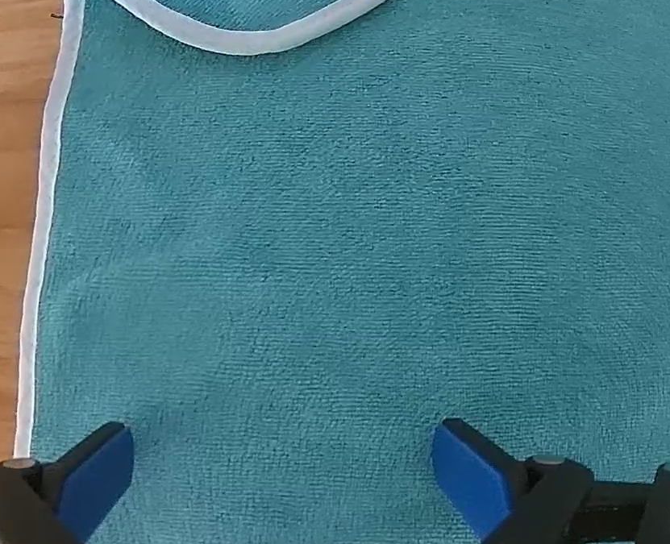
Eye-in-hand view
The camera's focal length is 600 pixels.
Query: The spot at pixel (457, 181) is how far from the camera? Answer in inches.
Result: 6.4 in.
Query: Looking at this photo, what's the depth of the spot at pixel (346, 323)? Answer in inches.
Result: 6.0 in.
Query: What distance separates the spot at pixel (39, 169) from the camera? Answer in inches.
Result: 6.4 in.
Query: What is the distance between the spot at pixel (457, 181) and the spot at pixel (393, 285), measured point to point? Answer in inches.
Result: 1.4 in.
Query: Measure the spot at pixel (39, 169) to the spot at pixel (69, 237), straight line. Answer in inches.
Result: 1.0 in.
Query: How far are the spot at pixel (346, 323) and the spot at pixel (612, 225) from each other? Answer in inches.
Result: 3.3 in.
Query: Find the depth of the spot at pixel (612, 225). Answer in inches.
Result: 6.3 in.
